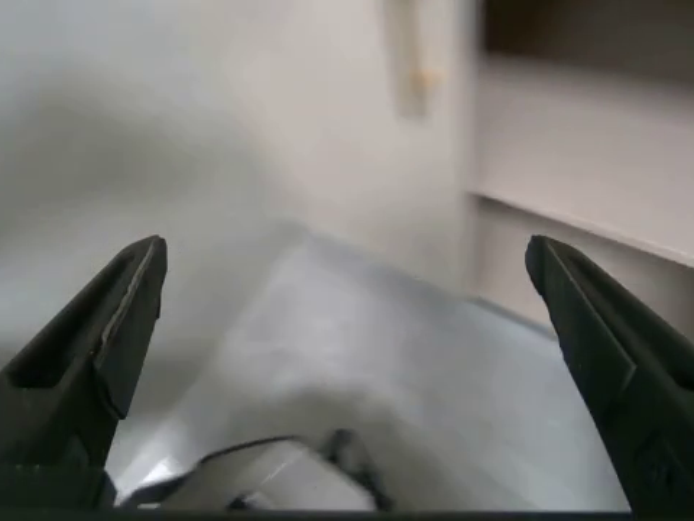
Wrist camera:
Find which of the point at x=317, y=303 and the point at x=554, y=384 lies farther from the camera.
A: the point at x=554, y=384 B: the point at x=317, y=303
B: the point at x=317, y=303
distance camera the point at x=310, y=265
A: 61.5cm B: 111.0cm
B: 111.0cm
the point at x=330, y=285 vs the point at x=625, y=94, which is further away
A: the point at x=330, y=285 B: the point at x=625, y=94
A: the point at x=330, y=285
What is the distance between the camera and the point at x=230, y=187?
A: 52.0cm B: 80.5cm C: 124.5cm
B: 80.5cm
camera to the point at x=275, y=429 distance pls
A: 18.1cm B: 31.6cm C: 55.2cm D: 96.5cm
D: 96.5cm
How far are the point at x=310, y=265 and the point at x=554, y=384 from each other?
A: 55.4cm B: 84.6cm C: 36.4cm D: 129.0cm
A: 55.4cm
